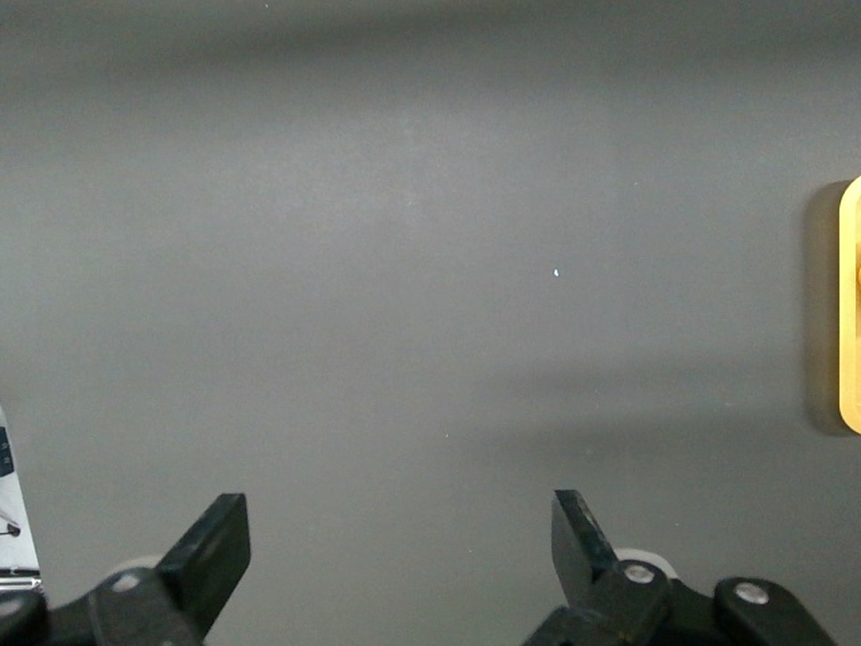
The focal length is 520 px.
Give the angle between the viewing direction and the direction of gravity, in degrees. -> 10°
